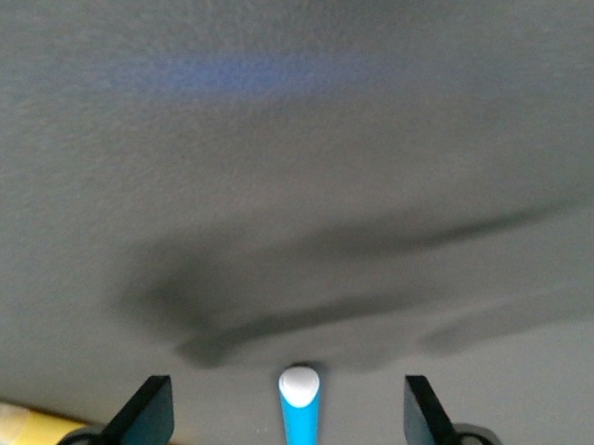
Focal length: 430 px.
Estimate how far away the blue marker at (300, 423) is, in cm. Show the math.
Real span ≈ 1.5 cm
Opposite edges: (284, 423), (318, 423)
Apparent span = 318 - 284 = 34 px
Distance = focal length × real span / apparent span = 430 × 1.5 / 34 = 19.0 cm
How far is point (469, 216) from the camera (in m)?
0.103
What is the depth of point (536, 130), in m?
0.084
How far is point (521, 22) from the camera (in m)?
0.068
